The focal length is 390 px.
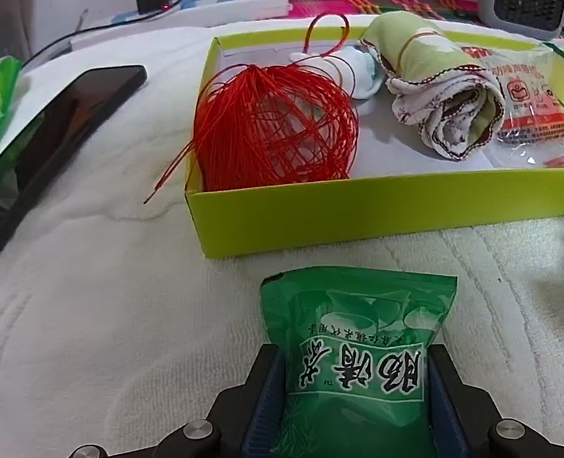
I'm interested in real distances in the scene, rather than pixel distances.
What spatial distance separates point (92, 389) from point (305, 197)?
10.3cm

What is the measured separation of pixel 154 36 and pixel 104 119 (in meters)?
0.163

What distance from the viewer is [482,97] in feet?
0.491

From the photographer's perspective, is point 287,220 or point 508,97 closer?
point 287,220

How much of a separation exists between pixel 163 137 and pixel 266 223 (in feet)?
0.363

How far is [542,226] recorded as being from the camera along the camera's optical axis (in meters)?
0.153

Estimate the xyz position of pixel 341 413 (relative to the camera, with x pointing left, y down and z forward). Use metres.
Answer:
(-0.015, 0.051, 0.097)

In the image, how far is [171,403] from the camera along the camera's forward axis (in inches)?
4.55

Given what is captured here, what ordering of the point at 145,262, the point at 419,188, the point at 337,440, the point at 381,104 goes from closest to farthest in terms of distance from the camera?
the point at 337,440, the point at 419,188, the point at 145,262, the point at 381,104

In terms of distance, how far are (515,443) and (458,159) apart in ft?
0.479

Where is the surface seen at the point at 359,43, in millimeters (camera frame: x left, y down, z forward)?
(-46, -122, 230)

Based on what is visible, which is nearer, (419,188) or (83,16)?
(419,188)

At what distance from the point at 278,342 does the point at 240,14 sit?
1.242 ft

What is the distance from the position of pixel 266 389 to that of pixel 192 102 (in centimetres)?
19.3

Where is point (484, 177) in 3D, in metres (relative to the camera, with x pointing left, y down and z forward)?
(-0.074, -0.020, 0.128)

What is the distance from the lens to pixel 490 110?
153 mm

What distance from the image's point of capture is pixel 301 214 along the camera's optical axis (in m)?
0.137

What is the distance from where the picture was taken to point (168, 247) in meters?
0.159

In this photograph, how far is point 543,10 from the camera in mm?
330

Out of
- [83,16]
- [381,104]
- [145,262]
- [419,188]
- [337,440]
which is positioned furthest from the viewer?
[83,16]

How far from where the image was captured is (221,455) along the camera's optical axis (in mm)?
71

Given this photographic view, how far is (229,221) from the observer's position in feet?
0.446

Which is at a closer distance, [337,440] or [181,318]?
[337,440]
